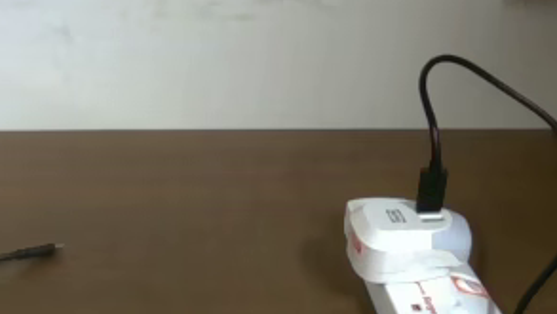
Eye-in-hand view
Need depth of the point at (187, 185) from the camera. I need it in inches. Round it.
20 in
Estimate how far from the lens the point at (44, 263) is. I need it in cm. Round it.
40 cm
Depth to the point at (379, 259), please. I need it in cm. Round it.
37 cm
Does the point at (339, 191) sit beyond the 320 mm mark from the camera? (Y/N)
Y
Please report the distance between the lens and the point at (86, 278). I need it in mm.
392 mm
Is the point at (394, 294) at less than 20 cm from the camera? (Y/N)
N
